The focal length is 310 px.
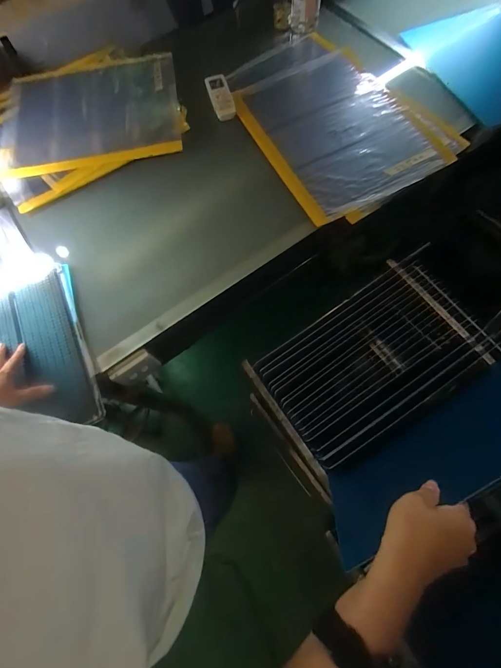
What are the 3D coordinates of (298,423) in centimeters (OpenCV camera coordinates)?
(10.2, 18.7, 65.6)

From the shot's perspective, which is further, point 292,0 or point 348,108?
point 292,0

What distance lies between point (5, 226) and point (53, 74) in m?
0.47

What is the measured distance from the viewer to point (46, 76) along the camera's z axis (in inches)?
33.41

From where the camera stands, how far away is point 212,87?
2.643 ft

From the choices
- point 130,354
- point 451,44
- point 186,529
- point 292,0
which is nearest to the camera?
point 186,529

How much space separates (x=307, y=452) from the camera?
25.48 inches

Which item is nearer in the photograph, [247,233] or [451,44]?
[247,233]

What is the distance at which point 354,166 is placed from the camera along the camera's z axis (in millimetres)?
713

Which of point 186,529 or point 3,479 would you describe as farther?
point 186,529

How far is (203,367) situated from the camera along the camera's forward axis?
53.24 inches

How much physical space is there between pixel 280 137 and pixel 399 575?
2.813ft

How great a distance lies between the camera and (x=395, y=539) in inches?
12.39

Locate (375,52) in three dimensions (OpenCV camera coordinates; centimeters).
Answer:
(40.1, -89.9, 100.0)

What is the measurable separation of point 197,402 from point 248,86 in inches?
41.46

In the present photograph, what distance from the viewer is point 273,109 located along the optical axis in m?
0.79

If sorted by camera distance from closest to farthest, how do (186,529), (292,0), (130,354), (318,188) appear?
(186,529), (130,354), (318,188), (292,0)

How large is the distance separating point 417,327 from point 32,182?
3.031ft

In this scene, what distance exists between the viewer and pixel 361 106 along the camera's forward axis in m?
0.78

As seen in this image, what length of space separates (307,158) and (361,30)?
0.58 meters

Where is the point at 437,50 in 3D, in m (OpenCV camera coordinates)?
(0.682, -1.030, 1.140)

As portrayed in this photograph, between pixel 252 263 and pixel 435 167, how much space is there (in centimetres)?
46.7

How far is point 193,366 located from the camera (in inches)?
53.47
